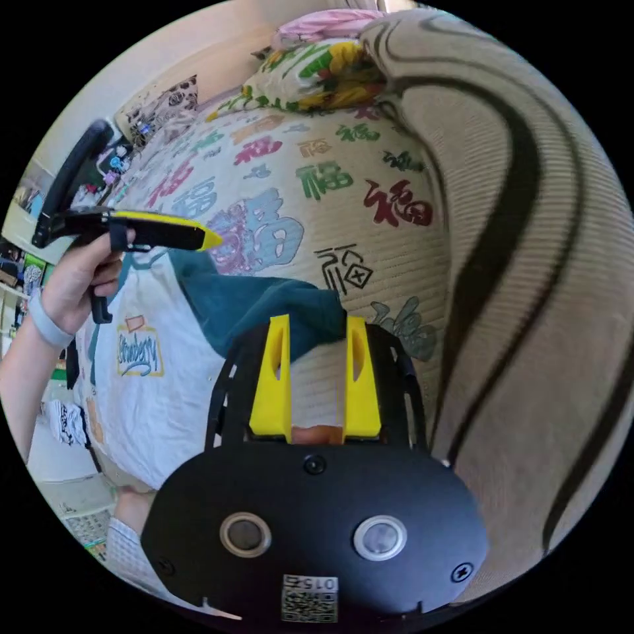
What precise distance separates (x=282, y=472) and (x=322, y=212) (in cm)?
34.8

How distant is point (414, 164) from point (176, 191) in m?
0.673

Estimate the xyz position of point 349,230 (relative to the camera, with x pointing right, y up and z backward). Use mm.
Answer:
(49, 151, -283)

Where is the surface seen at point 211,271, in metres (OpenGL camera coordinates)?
(-0.193, 0.089, -0.294)

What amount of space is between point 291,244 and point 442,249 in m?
0.254

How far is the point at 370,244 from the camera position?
0.898ft

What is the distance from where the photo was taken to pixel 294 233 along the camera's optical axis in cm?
29.3

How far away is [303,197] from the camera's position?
1.017ft

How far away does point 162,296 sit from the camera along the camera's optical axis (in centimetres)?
30.6

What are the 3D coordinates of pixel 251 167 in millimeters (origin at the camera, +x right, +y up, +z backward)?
(-171, 387, -355)

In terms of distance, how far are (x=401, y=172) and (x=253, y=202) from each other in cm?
32.5

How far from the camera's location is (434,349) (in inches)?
9.01

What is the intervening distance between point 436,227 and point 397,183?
4.94 inches

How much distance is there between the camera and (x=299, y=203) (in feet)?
1.008

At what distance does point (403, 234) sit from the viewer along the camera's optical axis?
27.2 centimetres

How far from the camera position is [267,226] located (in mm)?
303

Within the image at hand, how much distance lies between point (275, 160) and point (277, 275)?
337mm

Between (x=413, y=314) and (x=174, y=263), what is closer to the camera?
(x=413, y=314)

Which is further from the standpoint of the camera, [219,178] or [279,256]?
[219,178]

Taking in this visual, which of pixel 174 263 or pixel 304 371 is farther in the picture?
pixel 174 263

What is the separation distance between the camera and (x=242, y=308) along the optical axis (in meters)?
0.272
